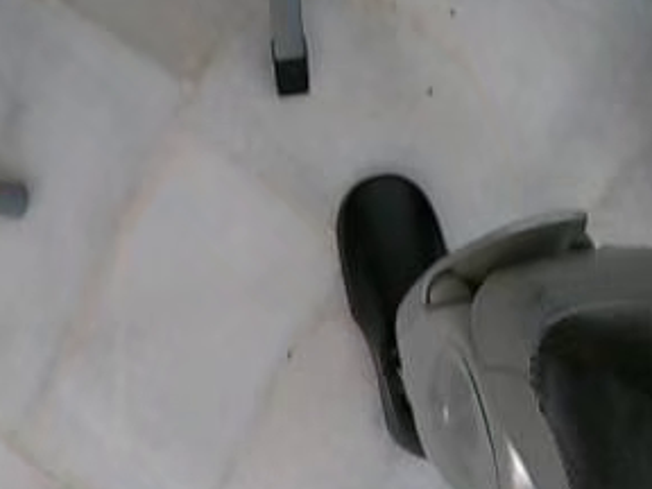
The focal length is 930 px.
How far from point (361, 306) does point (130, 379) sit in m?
0.17

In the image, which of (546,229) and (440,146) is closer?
(546,229)

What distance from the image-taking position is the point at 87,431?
24.35 inches

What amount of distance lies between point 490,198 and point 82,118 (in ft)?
0.91

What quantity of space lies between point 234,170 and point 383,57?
12.4cm

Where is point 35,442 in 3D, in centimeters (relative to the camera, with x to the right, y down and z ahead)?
(-20.2, 13.8, 61.6)

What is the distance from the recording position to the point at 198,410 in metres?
0.62

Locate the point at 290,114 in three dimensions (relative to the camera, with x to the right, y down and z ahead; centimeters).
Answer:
(-2.5, -8.7, 62.7)

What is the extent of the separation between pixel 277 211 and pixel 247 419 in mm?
144

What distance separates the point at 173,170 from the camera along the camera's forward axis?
2.039 ft

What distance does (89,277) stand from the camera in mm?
619

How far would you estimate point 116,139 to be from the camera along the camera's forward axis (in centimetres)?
61.9

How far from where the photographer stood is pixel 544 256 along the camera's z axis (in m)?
0.33

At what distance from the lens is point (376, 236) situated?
609 mm

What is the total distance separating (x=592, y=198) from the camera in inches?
25.02

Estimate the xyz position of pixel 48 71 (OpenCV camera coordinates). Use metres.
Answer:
(-0.189, -0.118, 0.615)

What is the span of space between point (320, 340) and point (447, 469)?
10.55 inches

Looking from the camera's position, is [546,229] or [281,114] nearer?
[546,229]

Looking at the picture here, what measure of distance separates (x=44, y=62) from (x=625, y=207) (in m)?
0.40

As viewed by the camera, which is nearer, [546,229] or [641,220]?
[546,229]

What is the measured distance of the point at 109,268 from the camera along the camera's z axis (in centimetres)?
62.0
